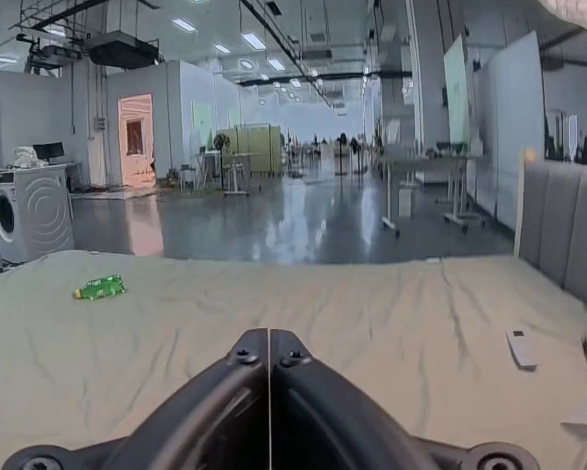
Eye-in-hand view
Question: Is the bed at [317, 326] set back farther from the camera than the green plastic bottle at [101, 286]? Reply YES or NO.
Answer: NO

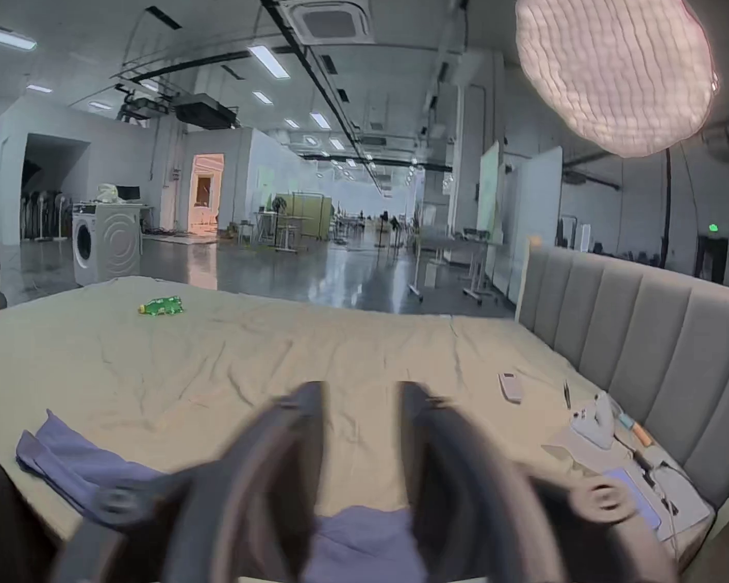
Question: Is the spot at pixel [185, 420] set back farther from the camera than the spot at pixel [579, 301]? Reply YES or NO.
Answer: NO

